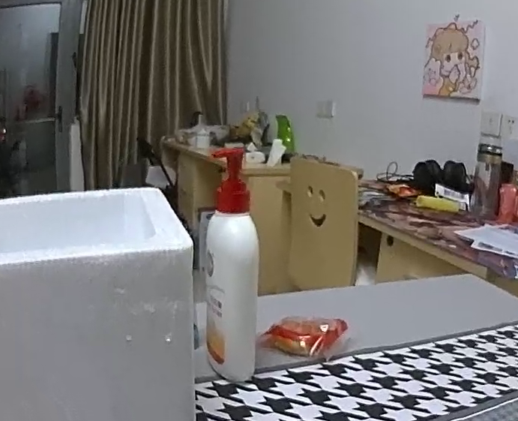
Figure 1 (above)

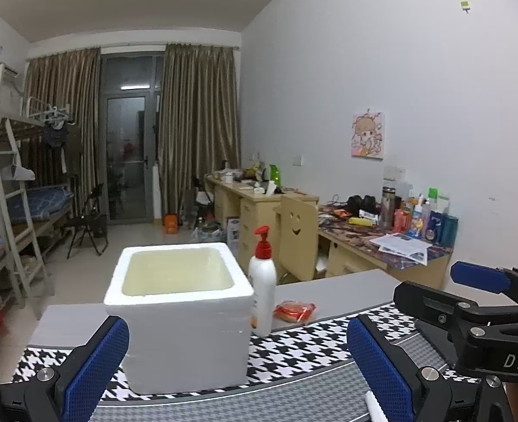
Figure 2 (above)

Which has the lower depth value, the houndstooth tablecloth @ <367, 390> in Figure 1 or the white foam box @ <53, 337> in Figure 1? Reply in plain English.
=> The white foam box is closer to the camera.
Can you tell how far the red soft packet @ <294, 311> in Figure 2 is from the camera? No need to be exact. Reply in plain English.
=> About 0.5m.
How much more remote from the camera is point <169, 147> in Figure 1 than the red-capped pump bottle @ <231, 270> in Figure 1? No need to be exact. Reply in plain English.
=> That's about 3.0m.
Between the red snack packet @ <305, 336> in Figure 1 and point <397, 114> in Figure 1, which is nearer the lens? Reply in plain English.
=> The red snack packet @ <305, 336> in Figure 1 is closest.
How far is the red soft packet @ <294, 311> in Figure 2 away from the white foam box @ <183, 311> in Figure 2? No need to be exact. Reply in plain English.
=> approx 0.3m
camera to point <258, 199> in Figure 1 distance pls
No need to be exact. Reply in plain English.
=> Estimated at 1.9m.
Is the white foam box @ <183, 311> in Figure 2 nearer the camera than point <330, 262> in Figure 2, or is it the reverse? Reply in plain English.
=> The white foam box @ <183, 311> in Figure 2 is closer to the camera.
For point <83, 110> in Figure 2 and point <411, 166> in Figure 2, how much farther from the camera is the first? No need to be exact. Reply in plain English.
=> Close to 1.6m.
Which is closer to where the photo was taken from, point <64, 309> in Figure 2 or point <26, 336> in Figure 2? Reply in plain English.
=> Point <64, 309> in Figure 2, I think.
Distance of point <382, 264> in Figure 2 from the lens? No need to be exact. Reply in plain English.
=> About 0.8m from the camera.
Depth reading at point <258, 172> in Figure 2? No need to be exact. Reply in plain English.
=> Around 3.0m.
